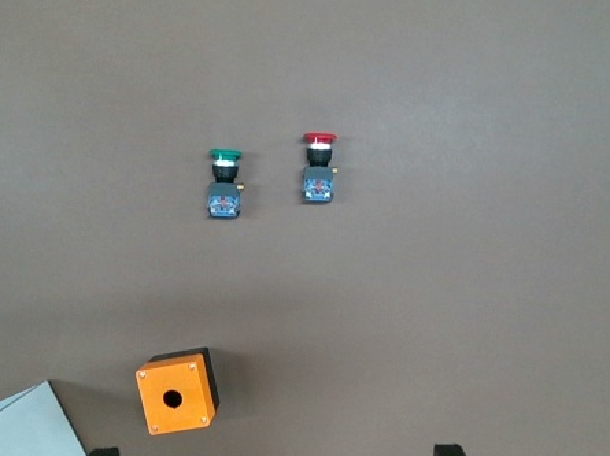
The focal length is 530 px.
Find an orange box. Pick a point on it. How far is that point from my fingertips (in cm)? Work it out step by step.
Where the fingertips would meet: pixel (277, 455), depth ≈ 16.4 cm
Orange box: pixel (177, 382), depth ≈ 60.3 cm
Ahead = object depth - fingertip depth = 60.3 - 16.4 = 43.9 cm
Right of the fingertips ≈ -14.3 cm
Down from the fingertips ≈ 7.7 cm
Distance = sqrt(ahead^2 + right^2 + down^2) = sqrt(43.9^2 + (-14.3)^2 + 7.7^2) = 46.8 cm
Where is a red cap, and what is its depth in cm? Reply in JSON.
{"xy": [317, 137], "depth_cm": 60.4}
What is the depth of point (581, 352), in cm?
65.1
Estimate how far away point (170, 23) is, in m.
0.614
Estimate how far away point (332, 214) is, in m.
0.637
